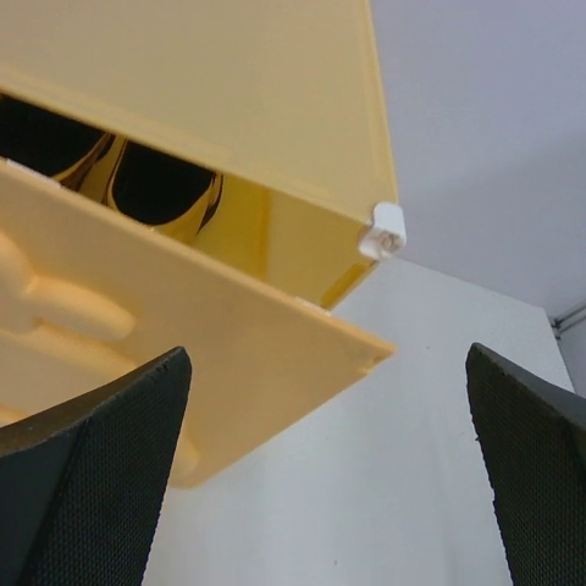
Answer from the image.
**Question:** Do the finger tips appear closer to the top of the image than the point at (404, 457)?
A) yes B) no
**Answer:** A

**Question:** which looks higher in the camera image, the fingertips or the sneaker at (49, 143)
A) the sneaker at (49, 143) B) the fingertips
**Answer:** A

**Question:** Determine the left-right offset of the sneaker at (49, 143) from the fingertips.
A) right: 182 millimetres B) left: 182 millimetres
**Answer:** B

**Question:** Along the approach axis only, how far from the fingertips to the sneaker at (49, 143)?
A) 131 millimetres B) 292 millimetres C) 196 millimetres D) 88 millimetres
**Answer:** C

